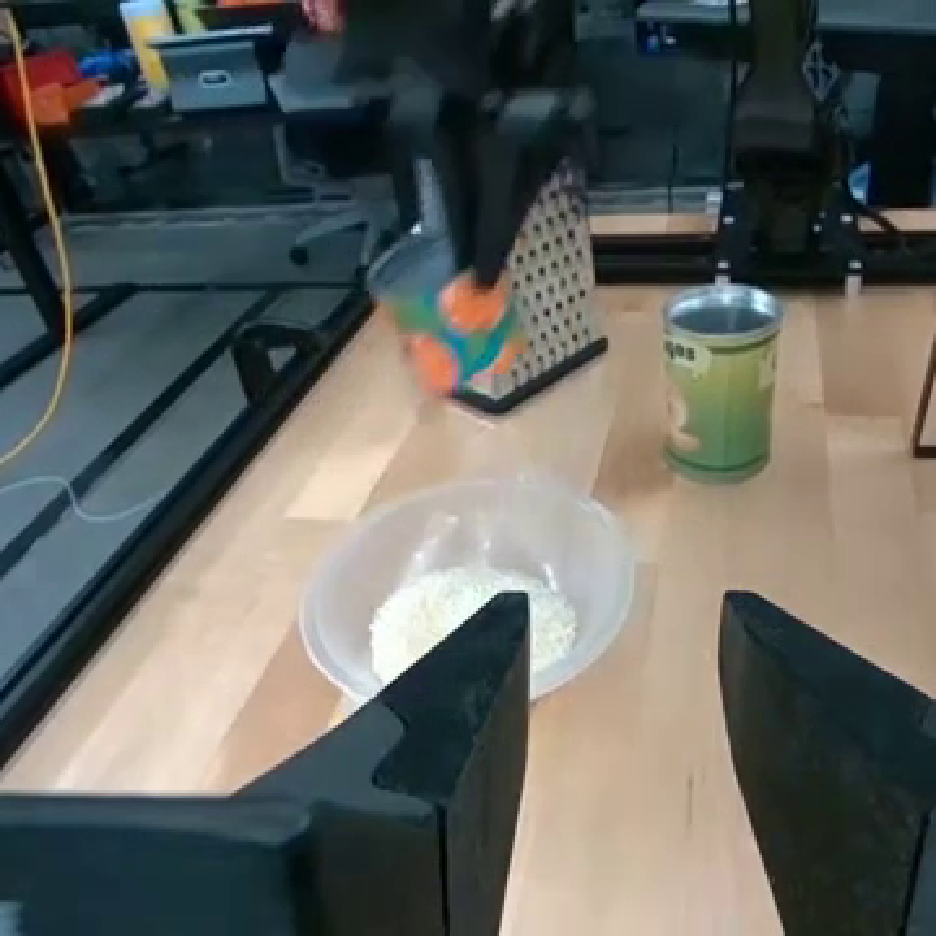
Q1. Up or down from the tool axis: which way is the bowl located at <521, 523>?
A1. Down

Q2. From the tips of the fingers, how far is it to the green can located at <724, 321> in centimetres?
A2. ~41.1 centimeters

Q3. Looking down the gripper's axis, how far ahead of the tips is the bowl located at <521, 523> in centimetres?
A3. ~32.3 centimeters

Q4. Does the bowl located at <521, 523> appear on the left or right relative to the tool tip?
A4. Left

